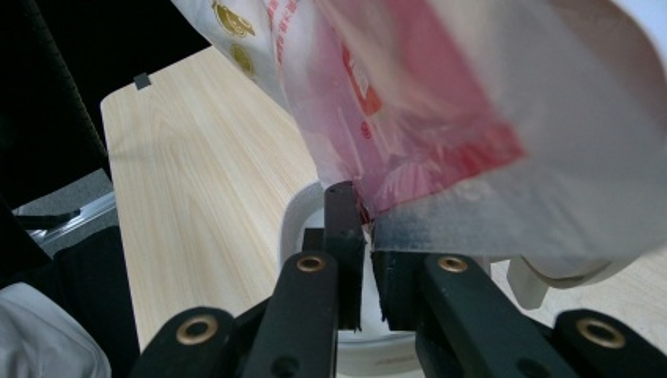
The surface at (x=101, y=221) lies at roughly 121.4 cm from the camera.
The surface at (x=425, y=260) lies at roughly 7.8 cm from the camera.
The surface at (x=123, y=153) lies at roughly 38.9 cm from the camera.
The surface at (x=156, y=252) lies at roughly 28.2 cm from the camera.
The surface at (x=266, y=273) lies at roughly 24.8 cm from the camera.
The surface at (x=361, y=153) lies at roughly 9.8 cm from the camera.
